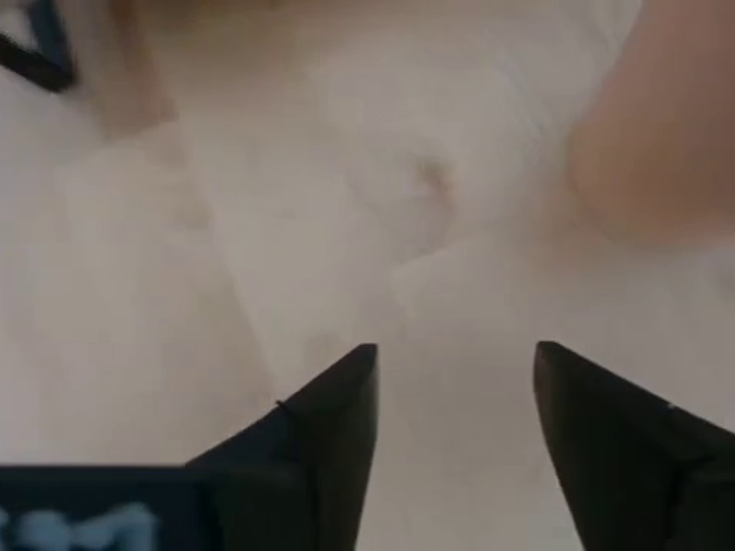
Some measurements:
Judging by eye, pixel <109, 204> is 17.4 centimetres from the camera.
Pixel <700, 97> is at a depth of 8.4 centimetres.
The depth of pixel <597, 493> is 7.5 centimetres.
Looking through the camera, pixel <362, 248> is about 15.8 centimetres away.
Measured from the camera, pixel <46, 303> is 17.4 centimetres away.
Pixel <408, 462> appears at a camera distance of 15.0 centimetres.
